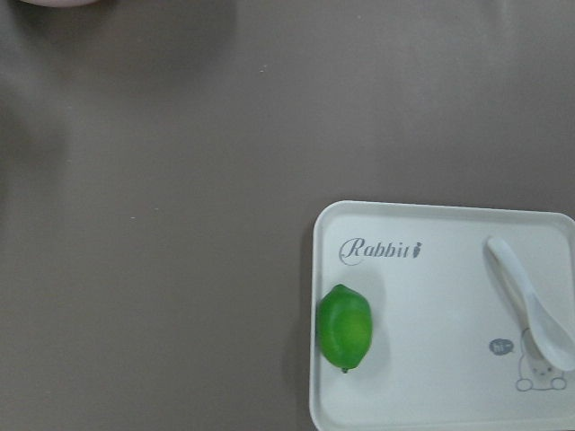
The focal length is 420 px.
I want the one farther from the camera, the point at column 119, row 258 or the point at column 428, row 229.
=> The point at column 428, row 229.
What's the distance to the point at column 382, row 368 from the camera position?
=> 0.398 m.
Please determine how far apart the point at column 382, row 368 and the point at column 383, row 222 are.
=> 0.142 m.
